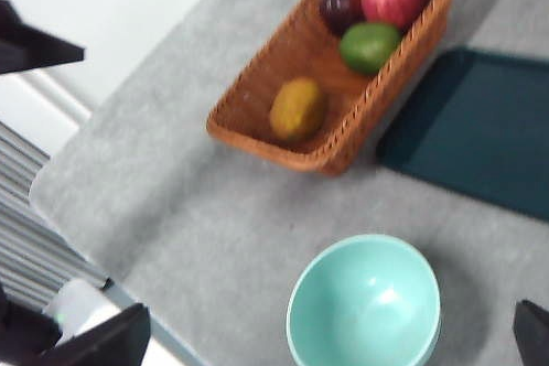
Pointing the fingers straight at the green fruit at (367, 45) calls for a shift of 4 centimetres to the right and 3 centimetres up.
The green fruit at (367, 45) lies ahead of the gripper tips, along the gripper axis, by 44 centimetres.
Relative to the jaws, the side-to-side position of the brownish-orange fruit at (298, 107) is 4 centimetres to the left.
